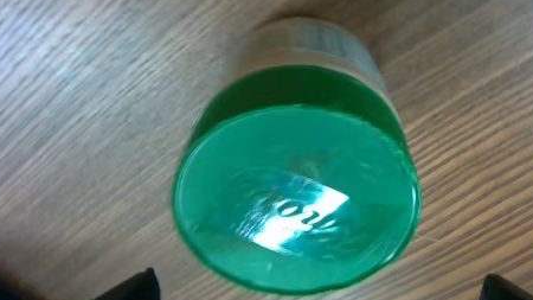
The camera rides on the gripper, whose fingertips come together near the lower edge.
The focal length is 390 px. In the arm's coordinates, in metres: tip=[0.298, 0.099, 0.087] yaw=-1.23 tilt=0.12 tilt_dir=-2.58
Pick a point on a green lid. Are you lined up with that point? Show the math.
Green lid: at (296, 193)
Going straight down, the gripper lands at: (316, 251)
Offset right in the image: about -0.006 m
Offset up in the image: about 0.020 m
Image right, in the arm's axes = (cos(yaw), sin(yaw)) = (cos(-1.23), sin(-1.23)) = (0.334, -0.942)
Image up, in the arm's axes = (-sin(yaw), cos(yaw)) = (0.942, 0.334)
Move = offset right * image right + offset up * image up = -0.006 * (0.334, -0.942) + 0.020 * (0.942, 0.334) = (0.017, 0.012) m
Goal = tip + move = (0.298, 0.099) + (0.017, 0.012) = (0.315, 0.111) m
Distance to move = sqrt(0.017^2 + 0.012^2) = 0.021 m
Lined up (within 0.02 m)? 0.021 >= 0.02, so no
